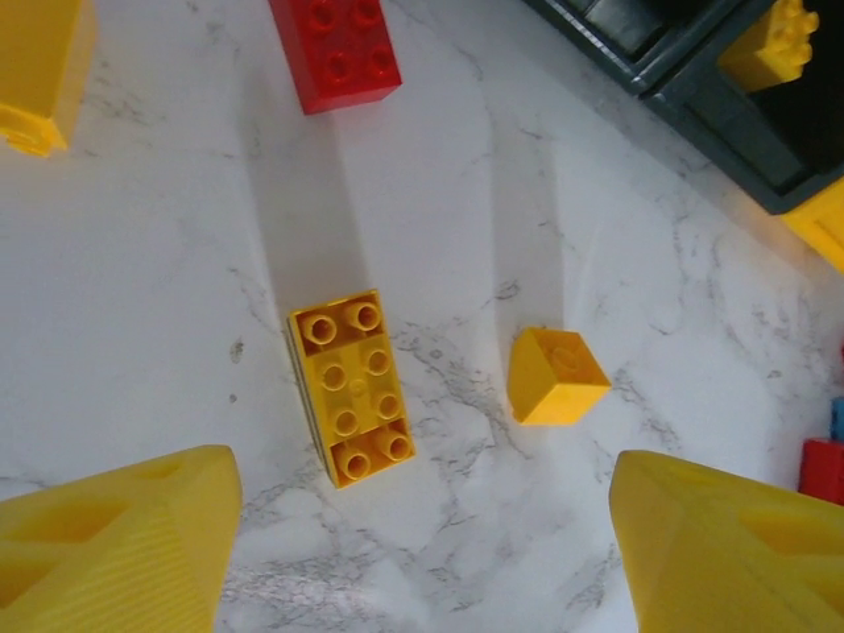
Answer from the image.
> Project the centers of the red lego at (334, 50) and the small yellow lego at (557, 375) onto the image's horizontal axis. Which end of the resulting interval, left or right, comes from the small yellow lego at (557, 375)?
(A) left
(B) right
B
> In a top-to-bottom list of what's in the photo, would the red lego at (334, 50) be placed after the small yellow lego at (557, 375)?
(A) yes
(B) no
B
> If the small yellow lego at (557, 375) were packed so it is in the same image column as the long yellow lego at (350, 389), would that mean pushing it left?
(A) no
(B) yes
B
